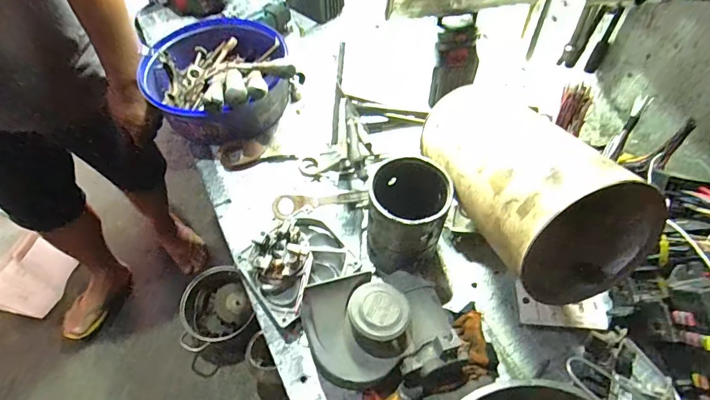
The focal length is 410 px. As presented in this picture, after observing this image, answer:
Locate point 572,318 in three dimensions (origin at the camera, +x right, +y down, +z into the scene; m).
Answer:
(0.250, 0.137, 0.474)

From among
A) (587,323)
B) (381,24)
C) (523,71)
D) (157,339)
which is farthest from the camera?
(157,339)

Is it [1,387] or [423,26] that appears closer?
[423,26]

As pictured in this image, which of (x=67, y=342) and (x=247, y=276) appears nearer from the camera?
(x=247, y=276)

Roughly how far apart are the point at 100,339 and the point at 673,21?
5.333 feet

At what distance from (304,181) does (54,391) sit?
51.92 inches

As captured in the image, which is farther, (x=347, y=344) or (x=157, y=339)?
(x=157, y=339)

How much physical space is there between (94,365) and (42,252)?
0.39 m

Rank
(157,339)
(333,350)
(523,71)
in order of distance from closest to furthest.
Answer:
(333,350), (523,71), (157,339)

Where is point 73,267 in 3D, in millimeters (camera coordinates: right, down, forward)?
(-980, 233, 1431)

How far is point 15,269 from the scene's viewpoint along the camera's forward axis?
1.21 m

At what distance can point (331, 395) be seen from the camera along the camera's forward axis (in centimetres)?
45.1

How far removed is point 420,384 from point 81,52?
83.8 cm

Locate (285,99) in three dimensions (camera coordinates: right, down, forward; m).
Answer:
(-0.115, -0.166, 0.678)

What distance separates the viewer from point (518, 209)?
338mm

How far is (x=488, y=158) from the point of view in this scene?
15.45 inches

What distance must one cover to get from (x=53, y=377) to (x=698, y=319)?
169.7 cm

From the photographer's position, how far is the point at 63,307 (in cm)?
143.8

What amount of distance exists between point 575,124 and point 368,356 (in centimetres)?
34.3

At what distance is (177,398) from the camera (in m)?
1.27

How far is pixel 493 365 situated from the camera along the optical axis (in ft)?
1.47

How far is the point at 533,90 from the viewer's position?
0.72 metres

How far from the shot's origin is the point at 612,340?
444 mm
